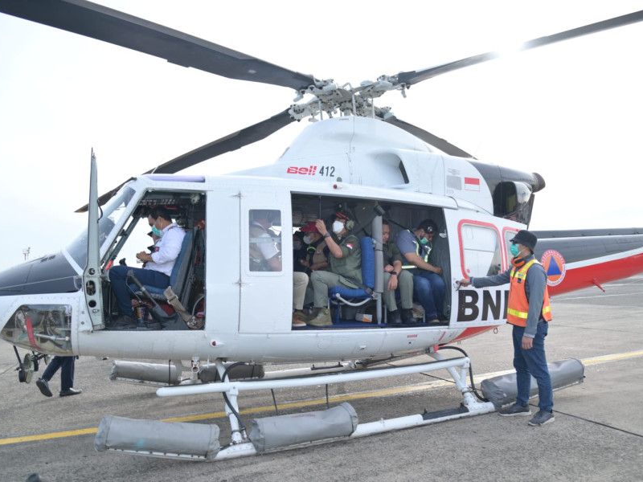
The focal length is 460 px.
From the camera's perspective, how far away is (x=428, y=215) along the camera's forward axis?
20.5ft

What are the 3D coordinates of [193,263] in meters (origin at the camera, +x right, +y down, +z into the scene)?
(-1.34, 0.24, 4.85)

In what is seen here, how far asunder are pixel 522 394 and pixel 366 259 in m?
2.29

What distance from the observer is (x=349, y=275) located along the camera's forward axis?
522 cm

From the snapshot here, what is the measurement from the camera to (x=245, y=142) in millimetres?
6649

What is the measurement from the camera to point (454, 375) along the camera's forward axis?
530 cm

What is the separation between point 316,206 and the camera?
5755 mm

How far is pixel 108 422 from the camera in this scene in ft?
12.0

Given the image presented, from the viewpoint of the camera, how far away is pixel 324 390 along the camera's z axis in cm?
658

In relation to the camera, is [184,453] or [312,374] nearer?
[184,453]

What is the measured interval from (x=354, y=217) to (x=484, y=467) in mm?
3009

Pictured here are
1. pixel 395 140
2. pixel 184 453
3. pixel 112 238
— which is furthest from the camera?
pixel 395 140

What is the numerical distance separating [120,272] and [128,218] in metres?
0.54

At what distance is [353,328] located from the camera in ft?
16.2

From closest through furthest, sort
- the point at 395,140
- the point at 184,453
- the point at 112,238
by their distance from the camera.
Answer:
the point at 184,453 < the point at 112,238 < the point at 395,140

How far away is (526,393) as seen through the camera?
5103 mm

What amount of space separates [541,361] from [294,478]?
292cm

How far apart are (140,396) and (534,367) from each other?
510cm

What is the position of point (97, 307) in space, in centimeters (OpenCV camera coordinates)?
(-201, 60, 417)

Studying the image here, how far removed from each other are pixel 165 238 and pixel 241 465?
88.2 inches

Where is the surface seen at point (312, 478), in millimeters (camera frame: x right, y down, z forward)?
(-72, 1858, 3614)

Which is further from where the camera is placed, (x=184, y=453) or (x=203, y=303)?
(x=203, y=303)

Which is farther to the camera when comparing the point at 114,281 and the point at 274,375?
the point at 274,375
